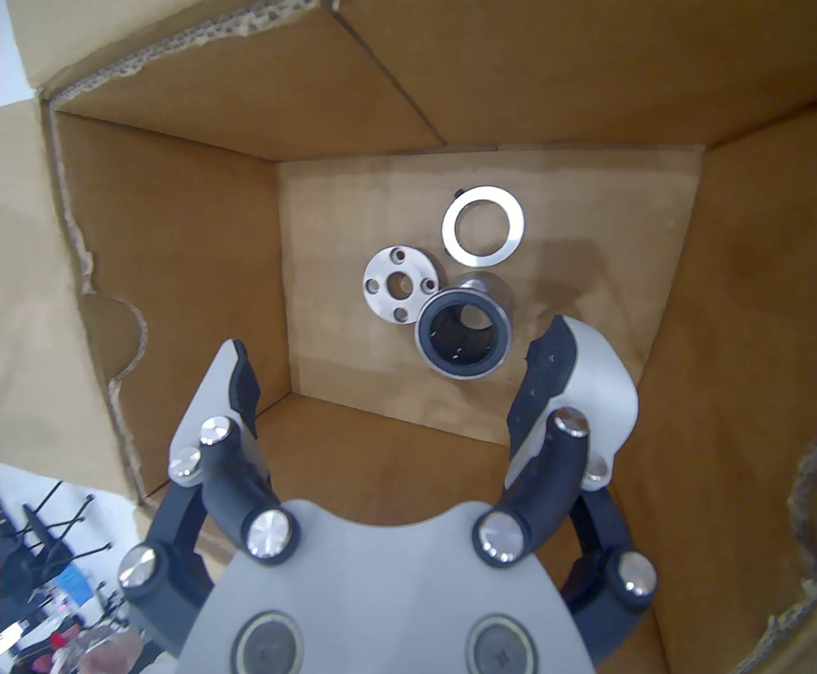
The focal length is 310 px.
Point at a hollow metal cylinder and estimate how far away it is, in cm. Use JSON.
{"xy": [463, 336], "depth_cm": 18.7}
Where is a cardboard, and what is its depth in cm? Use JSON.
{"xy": [605, 216], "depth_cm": 17.3}
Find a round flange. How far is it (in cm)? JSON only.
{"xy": [401, 277], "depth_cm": 22.8}
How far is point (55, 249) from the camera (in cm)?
13.7
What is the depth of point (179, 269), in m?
0.196
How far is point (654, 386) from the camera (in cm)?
16.9
